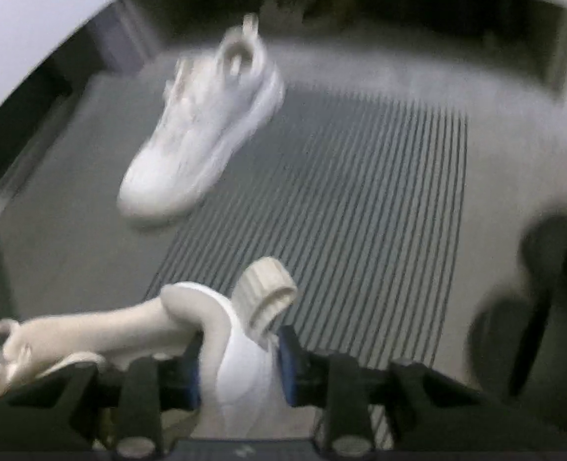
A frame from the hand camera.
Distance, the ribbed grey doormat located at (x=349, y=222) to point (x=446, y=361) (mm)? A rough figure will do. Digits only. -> 165
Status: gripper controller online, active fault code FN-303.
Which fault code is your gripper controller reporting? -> FN-303
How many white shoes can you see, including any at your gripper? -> Two
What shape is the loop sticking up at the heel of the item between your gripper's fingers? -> A rounded loop
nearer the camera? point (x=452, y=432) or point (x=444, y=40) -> point (x=452, y=432)
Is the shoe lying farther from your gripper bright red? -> No, it's white
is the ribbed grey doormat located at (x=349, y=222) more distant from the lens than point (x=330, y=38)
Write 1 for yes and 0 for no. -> 0
